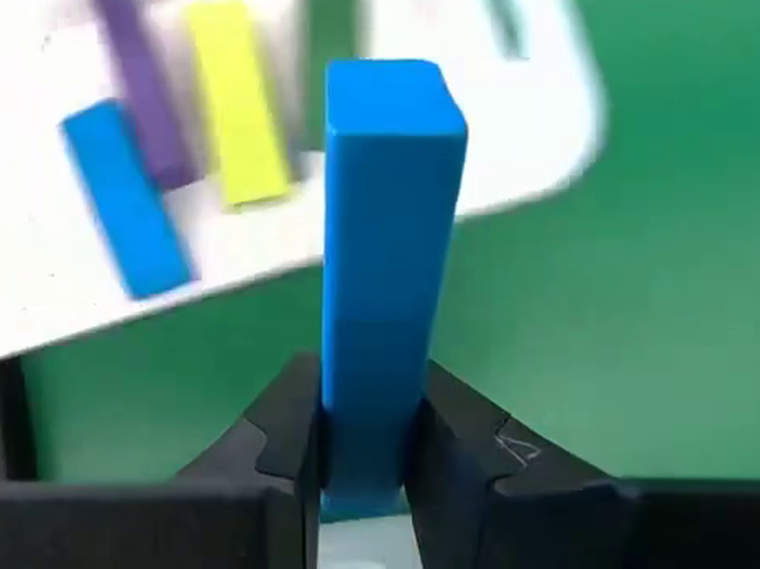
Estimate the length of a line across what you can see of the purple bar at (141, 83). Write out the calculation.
True size: about 1.9 cm
Edges: (121, 90), (167, 75)
Apparent size = sqrt((167 - 121)^2 + (90 - 75)^2) = 48 px
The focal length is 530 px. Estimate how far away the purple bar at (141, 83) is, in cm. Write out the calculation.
Depth = focal length * true size / apparent size = 530 * 1.9 / 48 = 21.0 cm
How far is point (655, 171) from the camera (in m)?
0.22
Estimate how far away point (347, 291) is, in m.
0.07
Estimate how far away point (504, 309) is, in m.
0.22
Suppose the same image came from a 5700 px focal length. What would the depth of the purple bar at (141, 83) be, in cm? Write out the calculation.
Depth = focal length * true size / apparent size = 5700 * 1.9 / 48 = 225.6 cm
